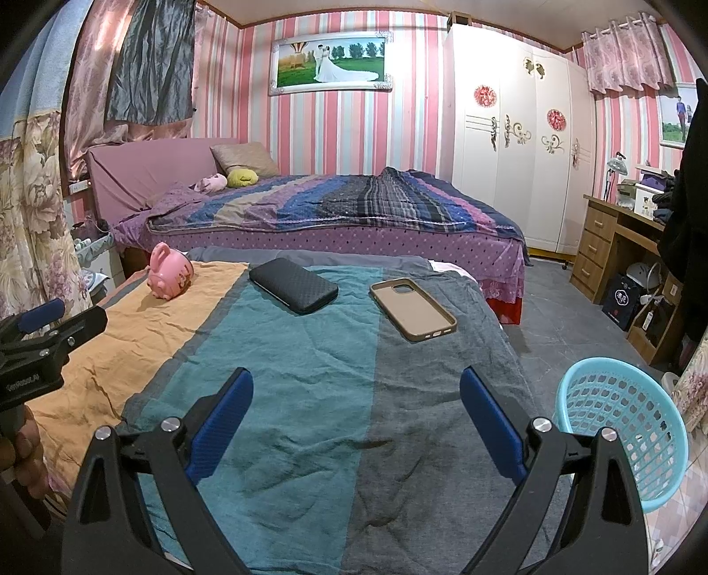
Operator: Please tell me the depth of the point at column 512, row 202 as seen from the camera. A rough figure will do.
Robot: 7 feet.
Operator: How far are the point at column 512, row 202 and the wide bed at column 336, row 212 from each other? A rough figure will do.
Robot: 6 feet.
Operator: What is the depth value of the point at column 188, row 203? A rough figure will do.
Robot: 4 feet.
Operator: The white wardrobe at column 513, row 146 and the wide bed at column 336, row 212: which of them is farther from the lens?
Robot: The white wardrobe.
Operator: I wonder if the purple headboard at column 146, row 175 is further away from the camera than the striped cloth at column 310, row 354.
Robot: Yes.
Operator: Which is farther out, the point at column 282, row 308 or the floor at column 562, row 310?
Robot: The floor at column 562, row 310.
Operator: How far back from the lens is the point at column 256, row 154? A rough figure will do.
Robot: 8 feet.
